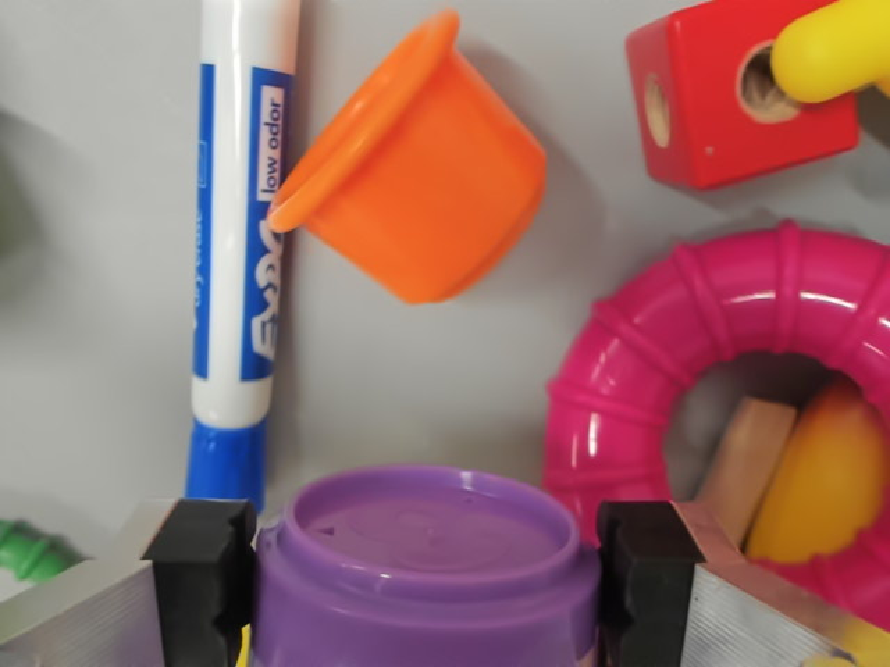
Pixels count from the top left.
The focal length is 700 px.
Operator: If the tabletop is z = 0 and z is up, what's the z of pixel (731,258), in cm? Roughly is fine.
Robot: 2
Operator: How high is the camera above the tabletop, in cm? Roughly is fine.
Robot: 16
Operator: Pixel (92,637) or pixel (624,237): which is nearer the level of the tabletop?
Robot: pixel (624,237)
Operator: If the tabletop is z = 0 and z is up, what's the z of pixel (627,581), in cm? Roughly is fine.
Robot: 8
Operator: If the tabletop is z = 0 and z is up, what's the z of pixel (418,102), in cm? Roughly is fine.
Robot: 4
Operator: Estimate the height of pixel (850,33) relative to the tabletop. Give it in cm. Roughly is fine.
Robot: 4
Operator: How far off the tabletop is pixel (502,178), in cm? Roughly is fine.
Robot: 4
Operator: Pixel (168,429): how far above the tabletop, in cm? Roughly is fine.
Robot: 0
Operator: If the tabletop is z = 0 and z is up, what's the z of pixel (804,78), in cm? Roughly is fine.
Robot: 4
